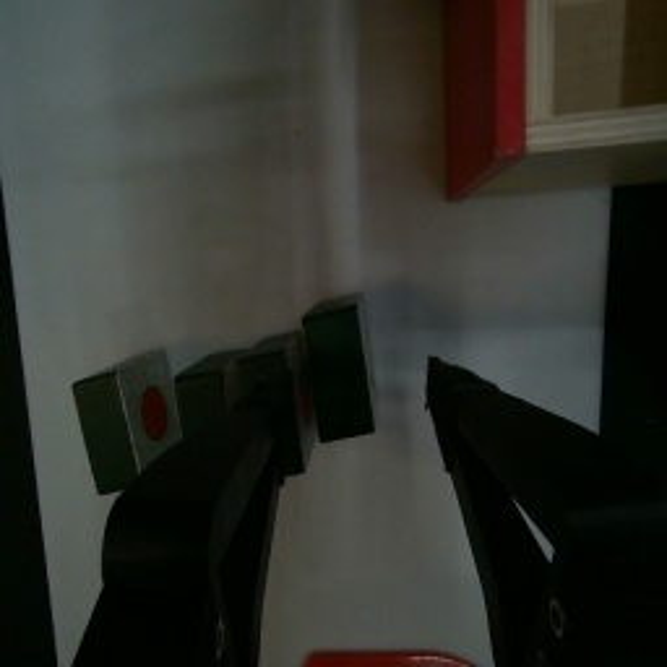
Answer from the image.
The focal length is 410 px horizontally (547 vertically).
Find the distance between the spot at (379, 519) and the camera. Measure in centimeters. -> Around 19.8 cm
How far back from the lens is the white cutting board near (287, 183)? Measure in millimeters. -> Around 182 mm
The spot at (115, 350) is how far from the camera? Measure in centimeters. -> Around 19.7 cm
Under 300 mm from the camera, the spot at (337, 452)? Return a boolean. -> True
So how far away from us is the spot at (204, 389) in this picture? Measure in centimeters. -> Around 15.8 cm
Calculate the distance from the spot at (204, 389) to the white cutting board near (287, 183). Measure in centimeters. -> Around 7.6 cm
